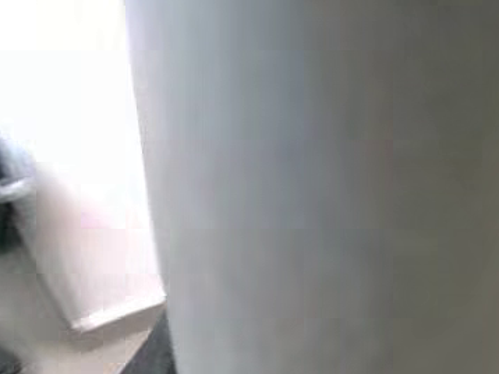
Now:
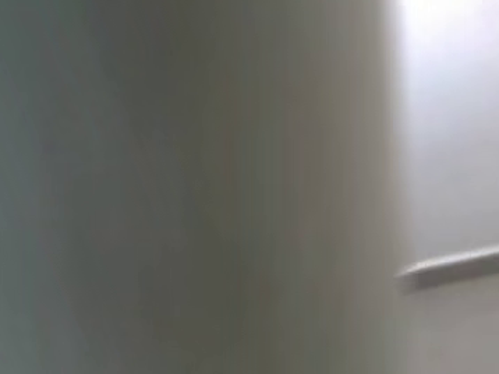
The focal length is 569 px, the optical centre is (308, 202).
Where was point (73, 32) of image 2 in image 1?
out of view
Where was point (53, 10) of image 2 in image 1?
out of view
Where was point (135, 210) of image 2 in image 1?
out of view
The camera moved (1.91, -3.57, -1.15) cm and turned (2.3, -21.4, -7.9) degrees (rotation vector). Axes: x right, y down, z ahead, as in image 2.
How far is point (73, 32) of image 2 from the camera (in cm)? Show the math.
Match in image 1: out of view, so can't triangulate
Depth by eye ≈ 4.0 cm
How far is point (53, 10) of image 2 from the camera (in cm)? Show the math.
Match in image 1: out of view, so can't triangulate
Depth by eye ≈ 4.0 cm
